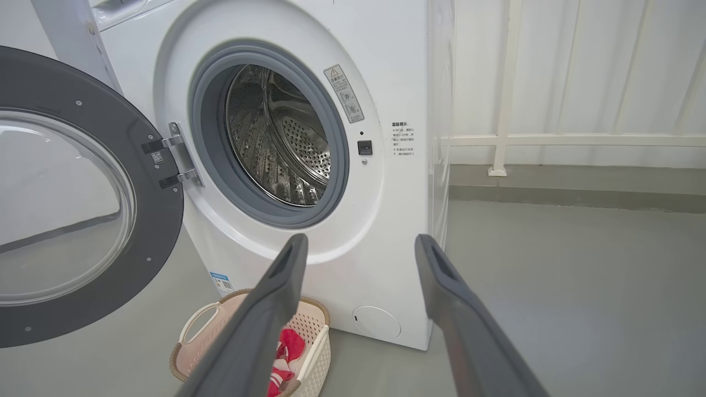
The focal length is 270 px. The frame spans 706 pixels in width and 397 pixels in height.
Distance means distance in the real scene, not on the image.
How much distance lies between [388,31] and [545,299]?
2.273ft

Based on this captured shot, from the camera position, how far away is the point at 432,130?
0.354 m

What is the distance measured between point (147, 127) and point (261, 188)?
23.9cm

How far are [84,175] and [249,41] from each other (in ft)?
1.098

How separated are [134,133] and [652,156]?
1565 millimetres

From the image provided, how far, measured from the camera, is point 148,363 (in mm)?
616

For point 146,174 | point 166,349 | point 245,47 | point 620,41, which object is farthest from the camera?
point 620,41

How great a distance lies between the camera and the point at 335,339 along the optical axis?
61.4cm

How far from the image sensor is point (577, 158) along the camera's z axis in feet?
3.379

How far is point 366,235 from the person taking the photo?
45.2 centimetres

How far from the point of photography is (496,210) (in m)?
1.004

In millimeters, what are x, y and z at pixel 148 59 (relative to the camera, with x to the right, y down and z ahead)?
(-344, -235, 444)

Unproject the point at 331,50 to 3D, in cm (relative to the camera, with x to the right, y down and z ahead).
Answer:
(-2.5, -19.2, 35.0)

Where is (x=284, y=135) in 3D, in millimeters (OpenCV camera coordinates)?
(-197, -183, 797)

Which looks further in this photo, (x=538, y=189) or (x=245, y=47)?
(x=538, y=189)

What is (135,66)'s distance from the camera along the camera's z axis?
45.9 centimetres

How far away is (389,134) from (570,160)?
1069mm

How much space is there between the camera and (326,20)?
323mm

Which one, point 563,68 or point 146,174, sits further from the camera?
point 563,68

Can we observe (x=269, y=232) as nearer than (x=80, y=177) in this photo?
No

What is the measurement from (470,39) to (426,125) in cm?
80.2

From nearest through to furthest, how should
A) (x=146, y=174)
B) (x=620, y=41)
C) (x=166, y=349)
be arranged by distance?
(x=146, y=174), (x=166, y=349), (x=620, y=41)

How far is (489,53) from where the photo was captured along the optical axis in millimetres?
914
